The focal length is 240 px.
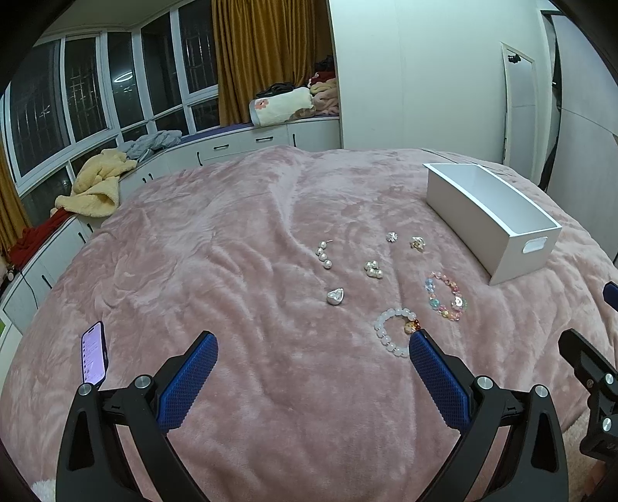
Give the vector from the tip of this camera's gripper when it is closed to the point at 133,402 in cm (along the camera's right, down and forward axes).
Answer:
(-5.5, 0.7, -8.2)

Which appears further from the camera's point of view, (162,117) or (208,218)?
(162,117)

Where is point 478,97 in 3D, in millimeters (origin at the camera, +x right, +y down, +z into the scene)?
(1093, -1103, 947)

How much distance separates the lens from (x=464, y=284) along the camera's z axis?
31.0cm

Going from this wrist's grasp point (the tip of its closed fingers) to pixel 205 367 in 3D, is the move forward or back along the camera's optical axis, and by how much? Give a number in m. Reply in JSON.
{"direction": "back", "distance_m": 0.043}

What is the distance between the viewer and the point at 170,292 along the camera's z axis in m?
0.324

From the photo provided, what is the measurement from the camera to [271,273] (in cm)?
34.0

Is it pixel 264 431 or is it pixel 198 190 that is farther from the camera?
pixel 198 190

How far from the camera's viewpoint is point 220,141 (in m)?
1.557

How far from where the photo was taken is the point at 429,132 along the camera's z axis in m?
1.171

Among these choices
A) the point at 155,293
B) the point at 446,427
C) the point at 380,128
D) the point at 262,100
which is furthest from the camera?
the point at 262,100

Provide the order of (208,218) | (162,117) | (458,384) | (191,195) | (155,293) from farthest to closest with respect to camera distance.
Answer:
1. (162,117)
2. (191,195)
3. (208,218)
4. (155,293)
5. (458,384)

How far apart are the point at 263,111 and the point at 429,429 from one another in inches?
70.00

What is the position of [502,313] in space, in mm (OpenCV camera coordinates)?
(283, 71, 262)

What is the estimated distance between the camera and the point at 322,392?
0.215 meters

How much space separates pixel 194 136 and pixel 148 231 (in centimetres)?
176.8

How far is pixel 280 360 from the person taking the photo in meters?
0.246

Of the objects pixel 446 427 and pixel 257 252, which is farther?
pixel 257 252

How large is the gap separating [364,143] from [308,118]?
0.494m

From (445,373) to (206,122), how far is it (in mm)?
2688

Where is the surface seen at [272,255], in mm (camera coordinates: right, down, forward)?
(-59, -16, 366)

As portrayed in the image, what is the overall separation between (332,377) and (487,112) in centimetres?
181.0

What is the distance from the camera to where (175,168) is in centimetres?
166.6

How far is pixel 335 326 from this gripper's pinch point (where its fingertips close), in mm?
148

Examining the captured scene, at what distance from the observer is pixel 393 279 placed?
0.333 m

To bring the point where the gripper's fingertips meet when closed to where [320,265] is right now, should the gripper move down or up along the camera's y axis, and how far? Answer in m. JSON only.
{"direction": "up", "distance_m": 0.035}

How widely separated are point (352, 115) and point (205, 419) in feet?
4.677
